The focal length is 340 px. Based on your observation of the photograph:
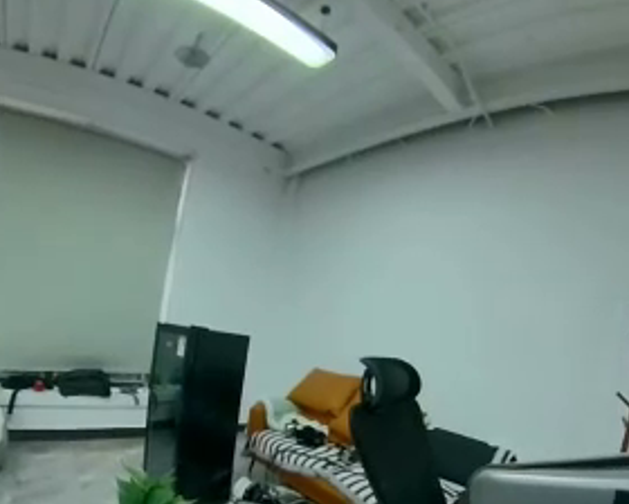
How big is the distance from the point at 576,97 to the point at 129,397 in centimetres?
394.6

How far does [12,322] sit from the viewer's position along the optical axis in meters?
2.183

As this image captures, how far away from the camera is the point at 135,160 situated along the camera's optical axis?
297.6cm

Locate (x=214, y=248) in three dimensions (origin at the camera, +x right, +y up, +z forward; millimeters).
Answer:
(-942, 54, 3223)

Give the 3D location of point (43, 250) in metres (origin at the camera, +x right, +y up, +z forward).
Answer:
(-2.177, 0.138, 2.415)

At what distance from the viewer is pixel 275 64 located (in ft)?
8.085

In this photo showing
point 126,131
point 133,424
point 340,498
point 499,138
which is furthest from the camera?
point 126,131

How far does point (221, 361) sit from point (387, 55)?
7.140 feet

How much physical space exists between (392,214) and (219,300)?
175.8 cm

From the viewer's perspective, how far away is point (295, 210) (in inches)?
141.27

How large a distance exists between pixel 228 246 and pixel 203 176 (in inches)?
27.28

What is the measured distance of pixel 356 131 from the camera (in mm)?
3058

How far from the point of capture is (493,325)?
6.001 feet

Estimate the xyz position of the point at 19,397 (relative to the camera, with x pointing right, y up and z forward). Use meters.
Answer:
(-2.294, -0.935, 1.963)

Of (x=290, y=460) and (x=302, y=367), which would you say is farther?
(x=302, y=367)

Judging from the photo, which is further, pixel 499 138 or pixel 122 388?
pixel 122 388

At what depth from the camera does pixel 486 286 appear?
193.8 centimetres

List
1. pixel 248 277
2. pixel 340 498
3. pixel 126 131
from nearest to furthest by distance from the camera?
pixel 340 498, pixel 126 131, pixel 248 277

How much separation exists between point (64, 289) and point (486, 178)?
3.266 m

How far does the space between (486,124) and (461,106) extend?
0.225m

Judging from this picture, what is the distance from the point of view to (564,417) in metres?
1.363

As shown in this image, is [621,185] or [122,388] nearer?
[621,185]

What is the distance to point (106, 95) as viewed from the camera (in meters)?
2.688
